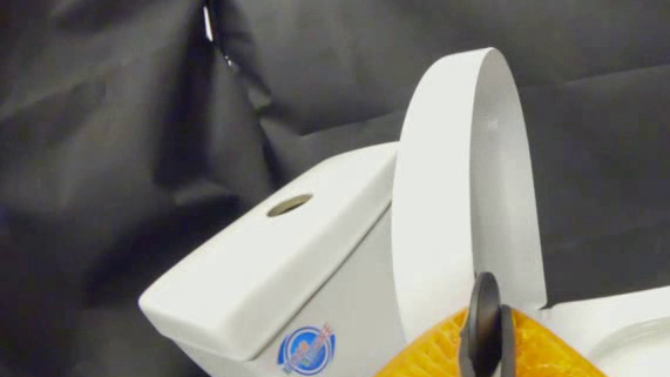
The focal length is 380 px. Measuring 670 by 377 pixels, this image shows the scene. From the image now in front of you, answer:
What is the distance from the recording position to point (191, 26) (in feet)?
1.675

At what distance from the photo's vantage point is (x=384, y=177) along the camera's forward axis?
0.357 m

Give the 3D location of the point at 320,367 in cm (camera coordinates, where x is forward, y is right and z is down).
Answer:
(23.0, -2.1, 13.1)

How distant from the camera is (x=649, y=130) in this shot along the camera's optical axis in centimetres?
50.1

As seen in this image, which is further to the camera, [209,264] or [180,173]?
[180,173]

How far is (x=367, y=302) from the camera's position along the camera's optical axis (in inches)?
11.44

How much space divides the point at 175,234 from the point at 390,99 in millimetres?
405

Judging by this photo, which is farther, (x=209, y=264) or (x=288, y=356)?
(x=209, y=264)

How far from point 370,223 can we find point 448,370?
0.726ft

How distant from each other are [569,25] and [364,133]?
1.313ft

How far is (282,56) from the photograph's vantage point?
615 millimetres

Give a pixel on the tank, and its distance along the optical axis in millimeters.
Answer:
(265, 269), 228 millimeters

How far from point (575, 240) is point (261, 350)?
656mm

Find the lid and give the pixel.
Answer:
(459, 199)

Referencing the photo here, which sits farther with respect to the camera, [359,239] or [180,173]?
[180,173]

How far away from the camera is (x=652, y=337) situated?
1.046 ft

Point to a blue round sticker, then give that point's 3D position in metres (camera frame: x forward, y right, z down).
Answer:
[309, 349], at (0.228, -0.026, 0.114)

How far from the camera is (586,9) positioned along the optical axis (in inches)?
18.10

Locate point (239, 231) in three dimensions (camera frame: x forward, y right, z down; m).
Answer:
(0.321, -0.084, 0.041)

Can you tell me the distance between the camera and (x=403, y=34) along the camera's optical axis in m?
0.570
